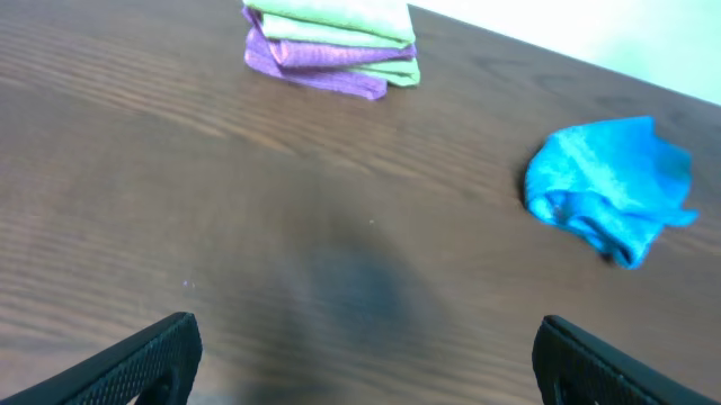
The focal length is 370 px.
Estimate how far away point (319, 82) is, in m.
0.381
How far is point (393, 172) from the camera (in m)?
0.346
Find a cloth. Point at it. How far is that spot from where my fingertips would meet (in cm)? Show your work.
Where the fingertips would meet: at (359, 333), depth ≈ 9.5 cm
Cloth: at (610, 174), depth ≈ 40.1 cm
Ahead = object depth - fingertip depth = 40.1 - 9.5 = 30.6 cm
Right of the fingertips ≈ 27.4 cm
Down from the fingertips ≈ -6.6 cm
Straight-line distance = sqrt(ahead^2 + right^2 + down^2) = sqrt(30.6^2 + 27.4^2 + (-6.6)^2) = 41.6 cm
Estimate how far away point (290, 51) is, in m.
0.328
